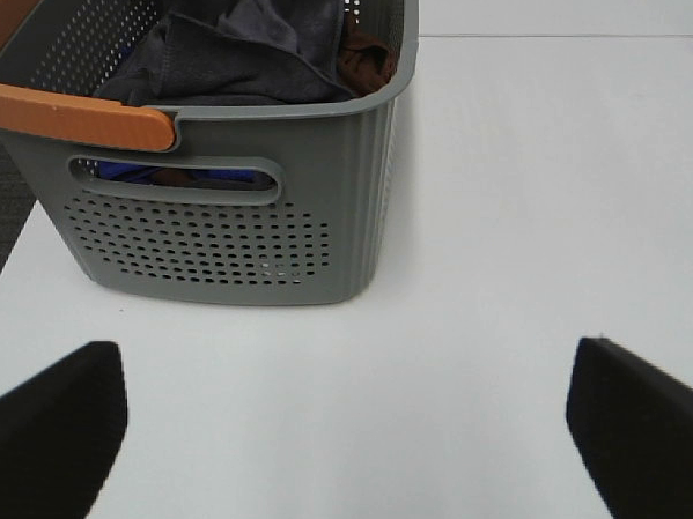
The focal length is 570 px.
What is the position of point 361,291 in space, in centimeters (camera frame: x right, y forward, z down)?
(1.2, 44.6, 2.5)

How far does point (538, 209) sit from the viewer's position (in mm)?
506

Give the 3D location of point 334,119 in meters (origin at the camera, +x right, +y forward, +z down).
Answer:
(-0.006, 0.287, -0.071)

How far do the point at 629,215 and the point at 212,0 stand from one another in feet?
1.361

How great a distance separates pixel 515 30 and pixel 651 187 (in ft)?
0.960

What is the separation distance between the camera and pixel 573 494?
35.4 centimetres

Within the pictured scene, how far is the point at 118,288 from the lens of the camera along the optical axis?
17.27 inches

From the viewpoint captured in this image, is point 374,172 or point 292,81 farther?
point 292,81

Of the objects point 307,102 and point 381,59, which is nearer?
point 307,102

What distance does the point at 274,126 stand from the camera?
28.7 centimetres

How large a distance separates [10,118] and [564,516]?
0.377 meters

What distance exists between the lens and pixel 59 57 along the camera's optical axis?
1.370 feet

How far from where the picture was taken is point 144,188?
13.18 inches

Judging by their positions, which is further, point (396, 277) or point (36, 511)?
point (396, 277)

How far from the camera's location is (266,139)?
0.294m

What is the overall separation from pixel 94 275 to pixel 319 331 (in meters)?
0.175

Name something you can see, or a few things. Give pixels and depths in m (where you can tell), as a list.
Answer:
- grey perforated basket (229, 238): 0.367 m
- orange handle (74, 116): 0.282 m
- dark charcoal-grey towel (252, 37)
- blue cloth (122, 171)

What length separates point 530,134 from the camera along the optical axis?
22.57 inches
